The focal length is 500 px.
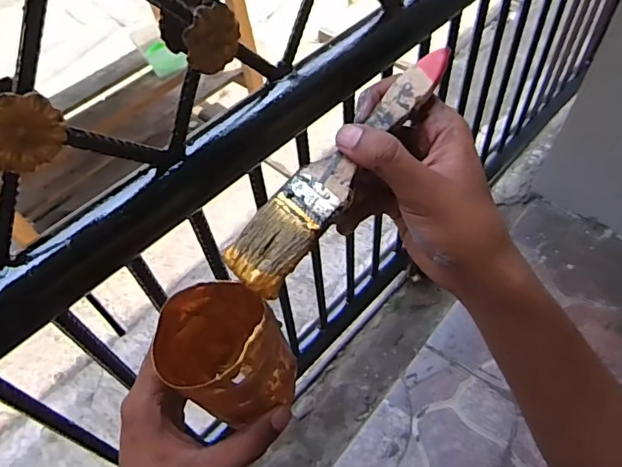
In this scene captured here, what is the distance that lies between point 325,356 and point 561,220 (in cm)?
55.6

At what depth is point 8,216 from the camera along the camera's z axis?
0.959 ft

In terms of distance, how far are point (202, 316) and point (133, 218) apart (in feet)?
0.276

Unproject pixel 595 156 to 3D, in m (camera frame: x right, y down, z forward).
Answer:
(0.579, -0.156, 1.008)

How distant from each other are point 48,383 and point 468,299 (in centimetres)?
117.6

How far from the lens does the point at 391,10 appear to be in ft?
1.446

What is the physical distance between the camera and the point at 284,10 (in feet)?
6.786

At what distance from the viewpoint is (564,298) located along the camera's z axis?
2.994 ft

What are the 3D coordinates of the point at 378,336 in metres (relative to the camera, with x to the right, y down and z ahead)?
(0.127, 0.195, 0.935)

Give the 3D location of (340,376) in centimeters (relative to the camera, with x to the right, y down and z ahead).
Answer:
(5.3, 25.6, 88.8)

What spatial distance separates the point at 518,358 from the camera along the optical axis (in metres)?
0.315

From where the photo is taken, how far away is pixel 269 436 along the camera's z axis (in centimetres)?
30.0

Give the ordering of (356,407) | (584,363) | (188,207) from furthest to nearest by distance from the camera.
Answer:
(356,407) → (188,207) → (584,363)

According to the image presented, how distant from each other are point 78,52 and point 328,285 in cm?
147.5

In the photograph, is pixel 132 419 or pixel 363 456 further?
pixel 363 456

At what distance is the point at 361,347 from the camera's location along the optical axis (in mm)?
923

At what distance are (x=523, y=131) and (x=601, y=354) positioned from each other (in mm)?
463

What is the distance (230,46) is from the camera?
0.322m

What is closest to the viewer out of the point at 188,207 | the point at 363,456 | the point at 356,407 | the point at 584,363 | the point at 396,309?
the point at 584,363

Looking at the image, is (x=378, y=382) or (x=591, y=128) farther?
(x=591, y=128)

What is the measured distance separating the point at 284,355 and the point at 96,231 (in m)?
0.147

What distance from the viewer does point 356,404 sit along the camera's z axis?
0.853 metres

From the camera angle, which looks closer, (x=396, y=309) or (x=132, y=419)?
(x=132, y=419)
